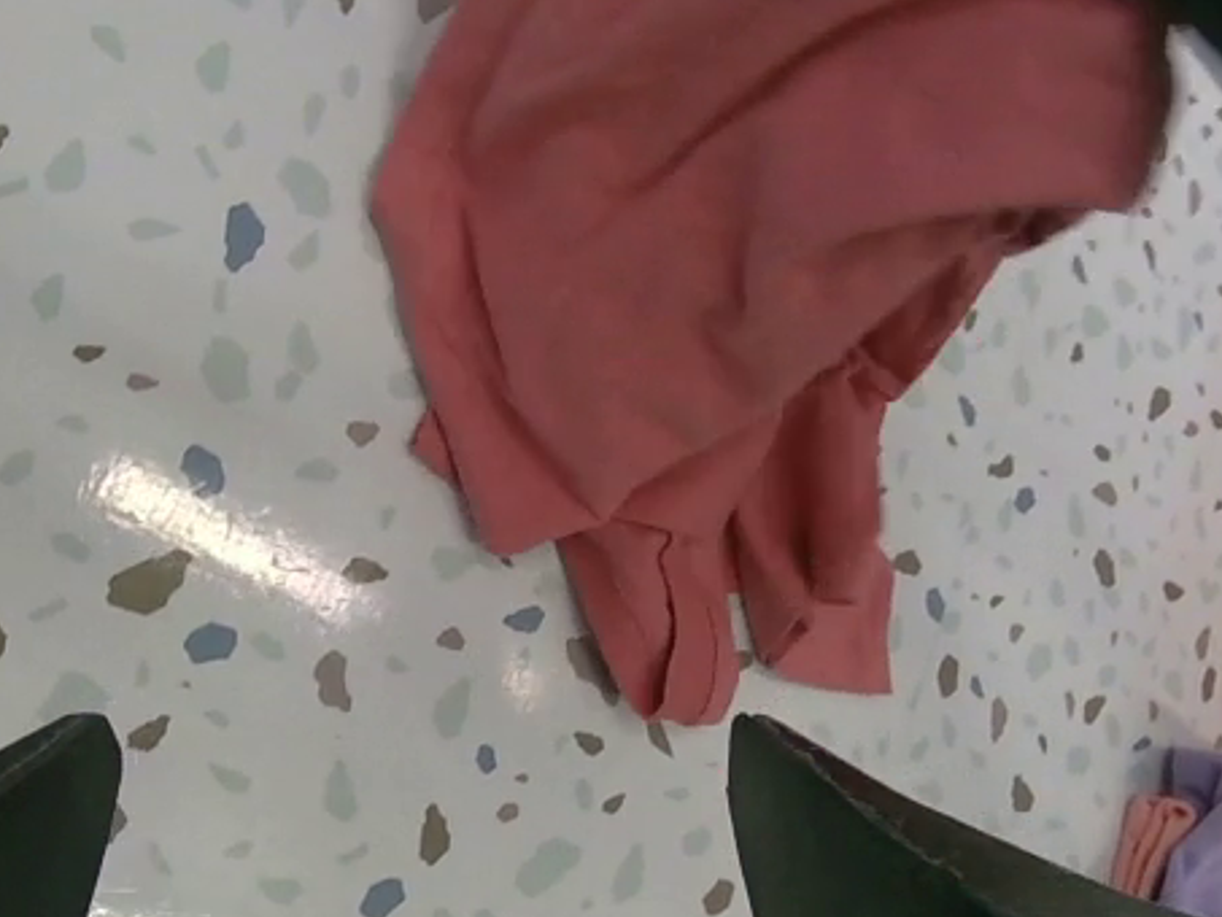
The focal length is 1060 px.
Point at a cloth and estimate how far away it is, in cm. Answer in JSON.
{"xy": [718, 155], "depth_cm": 28.0}
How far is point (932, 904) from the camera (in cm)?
8.4
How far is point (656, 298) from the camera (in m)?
0.307
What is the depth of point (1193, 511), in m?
0.565
